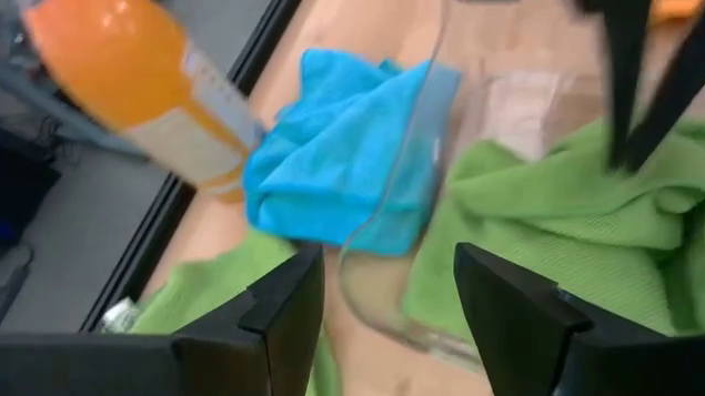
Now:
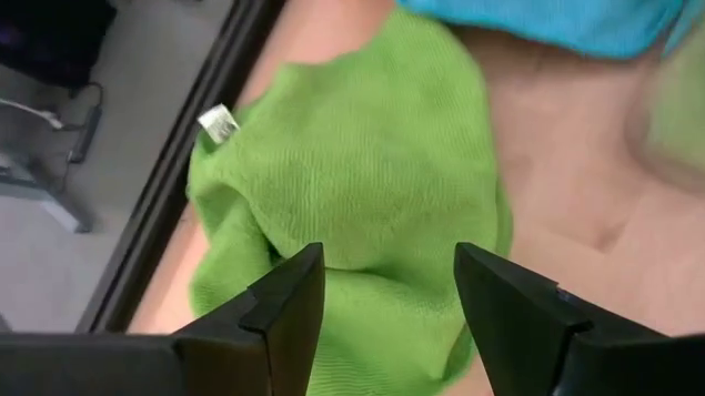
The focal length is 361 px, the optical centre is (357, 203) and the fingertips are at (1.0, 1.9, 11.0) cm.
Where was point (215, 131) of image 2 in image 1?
[117, 324]
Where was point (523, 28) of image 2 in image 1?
[333, 240]
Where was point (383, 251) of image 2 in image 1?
out of view
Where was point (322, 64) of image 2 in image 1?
[210, 259]
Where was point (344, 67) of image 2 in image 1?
[225, 262]
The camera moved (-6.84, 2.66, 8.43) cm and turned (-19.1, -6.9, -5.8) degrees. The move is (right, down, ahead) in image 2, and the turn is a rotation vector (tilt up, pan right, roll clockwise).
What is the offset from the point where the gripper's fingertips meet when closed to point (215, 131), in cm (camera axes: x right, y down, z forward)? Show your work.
Match in image 1: (117, 324)
Lens distortion: small
With the camera's turn undone = (117, 324) rotated by (19.1, 6.9, 5.8) degrees = (180, 176)
Shift in y = 176 − 131 = 45 px
Pixels from centre = 176 − 203 = -27 px
Depth = (focal length × move down − pixels from centre × move ahead) ÷ shift = (361 × 2.66 − (-27) × 8.43) ÷ 45 = (960.26 − (-227.61)) ÷ 45 = 1187.87 ÷ 45 = 26.4 cm
Right of the camera = (x − centre x) × depth ÷ focal length = (215 − 357) × 26.4 ÷ 361 = -10.4 cm
Down from the camera = (y − centre y) × depth ÷ focal length = (131 − 203) × 26.4 ÷ 361 = -5.3 cm
Offset = (right, down, depth) − fingertips = (-10.4, -5.3, 26.4) − (1.0, 1.9, 11.0) = (-11.4, -7.2, 15.4) cm
Is that point where the fingertips would close? no
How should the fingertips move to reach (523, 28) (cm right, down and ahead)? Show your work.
Match in image 1: (333, 240)
Lens distortion: small
With the camera's turn undone = (333, 240) rotated by (19.1, 6.9, 5.8) degrees = (379, 118)
Shift in x = 379 − 523 = -144 px
Pixels from centre = 379 − 357 = 22 px
Depth = (focal length × move right − pixels from centre × move ahead) ÷ shift = (361 × (-6.84) − 22 × 8.43) ÷ (-144) = (-2469.24 − 185.46) ÷ (-144) = -2654.7 ÷ (-144) = 18.4 cm
Right of the camera ≈ 8.6 cm
Down from the camera ≈ -9.1 cm
Offset = (right, down, depth) − fingertips = (8.6, -9.1, 18.4) − (1.0, 1.9, 11.0) = (7.6, -11.0, 7.4) cm
Is that point where the fingertips would close? no
